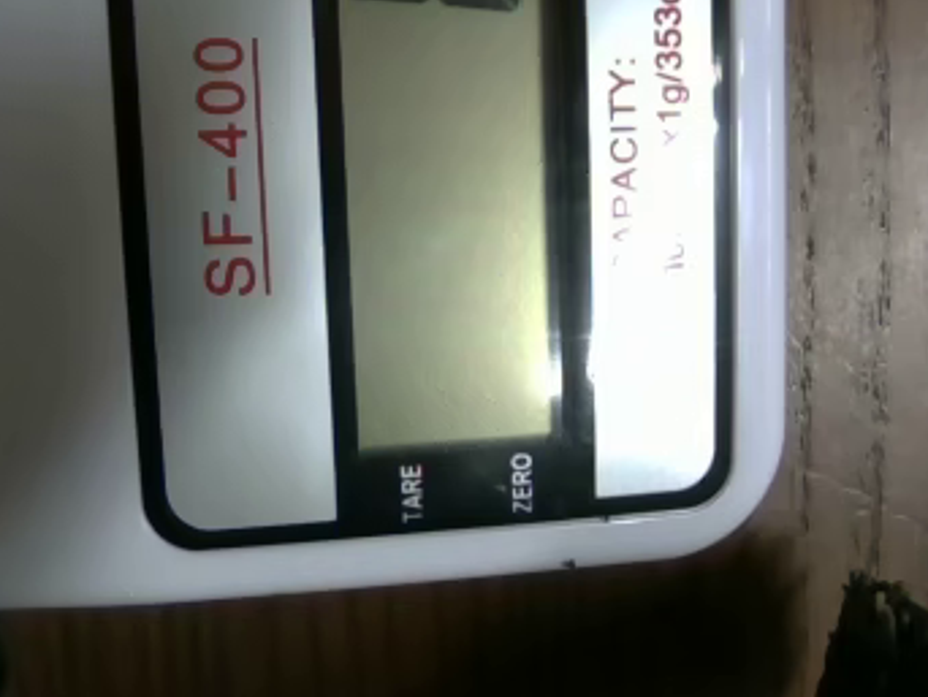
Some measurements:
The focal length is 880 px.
From fingertips to the display at (457, 166), what's the distance? [cm] Number only.
5.1

